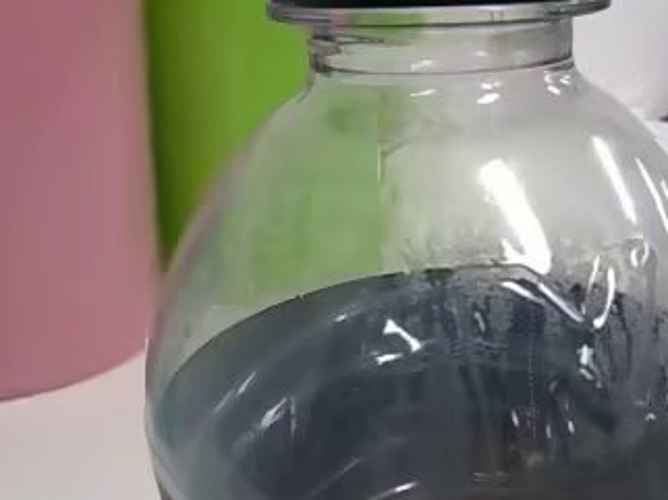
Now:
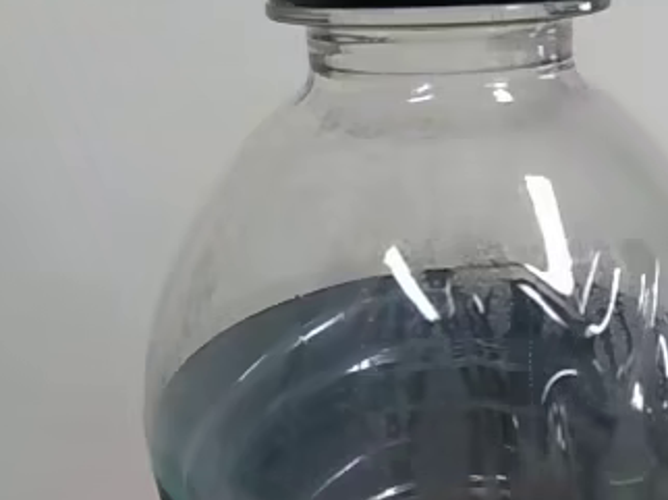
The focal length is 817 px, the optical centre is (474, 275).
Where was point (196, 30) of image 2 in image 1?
out of view
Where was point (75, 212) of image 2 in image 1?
out of view
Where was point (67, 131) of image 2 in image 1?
out of view
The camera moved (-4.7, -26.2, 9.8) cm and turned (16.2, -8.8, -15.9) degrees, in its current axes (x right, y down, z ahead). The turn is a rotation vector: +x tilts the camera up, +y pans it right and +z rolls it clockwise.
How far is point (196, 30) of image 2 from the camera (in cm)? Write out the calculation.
In image 1: out of view, so can't triangulate
Depth ≈ 30.1 cm
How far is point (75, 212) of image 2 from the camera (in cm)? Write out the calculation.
In image 1: out of view, so can't triangulate
Depth ≈ 30.1 cm
